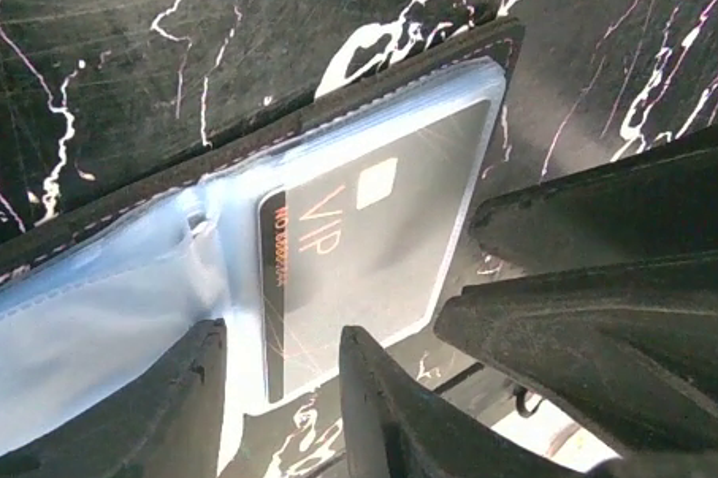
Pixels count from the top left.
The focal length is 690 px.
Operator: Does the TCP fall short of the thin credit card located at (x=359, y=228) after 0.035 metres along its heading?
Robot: no
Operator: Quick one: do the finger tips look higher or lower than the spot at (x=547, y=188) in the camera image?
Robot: lower
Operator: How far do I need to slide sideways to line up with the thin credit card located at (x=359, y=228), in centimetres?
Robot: right 1.7
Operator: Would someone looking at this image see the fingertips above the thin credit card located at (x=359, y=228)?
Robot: no
